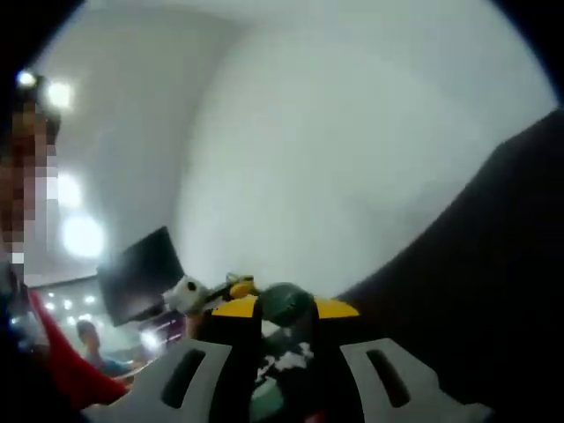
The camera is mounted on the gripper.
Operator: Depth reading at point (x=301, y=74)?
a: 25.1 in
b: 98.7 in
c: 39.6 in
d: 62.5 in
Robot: a: 25.1 in
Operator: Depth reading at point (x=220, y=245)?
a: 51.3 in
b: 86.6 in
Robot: a: 51.3 in
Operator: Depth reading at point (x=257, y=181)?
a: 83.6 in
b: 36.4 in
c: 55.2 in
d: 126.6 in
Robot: b: 36.4 in
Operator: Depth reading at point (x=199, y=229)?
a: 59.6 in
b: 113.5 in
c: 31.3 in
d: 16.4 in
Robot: a: 59.6 in
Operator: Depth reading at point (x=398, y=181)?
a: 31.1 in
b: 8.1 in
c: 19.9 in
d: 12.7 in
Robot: c: 19.9 in
